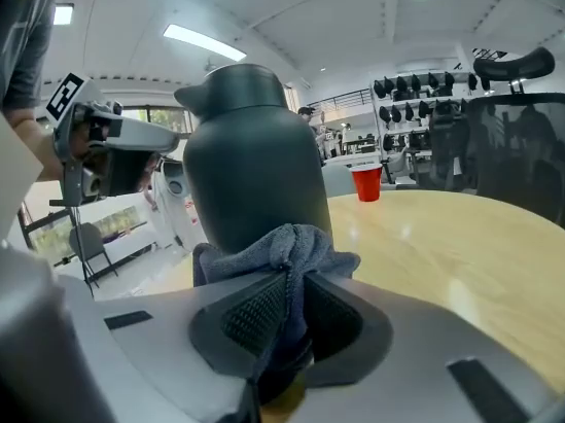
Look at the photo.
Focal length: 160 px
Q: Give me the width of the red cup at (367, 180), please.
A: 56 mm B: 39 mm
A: A
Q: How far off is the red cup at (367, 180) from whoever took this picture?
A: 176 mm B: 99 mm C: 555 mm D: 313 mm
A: D
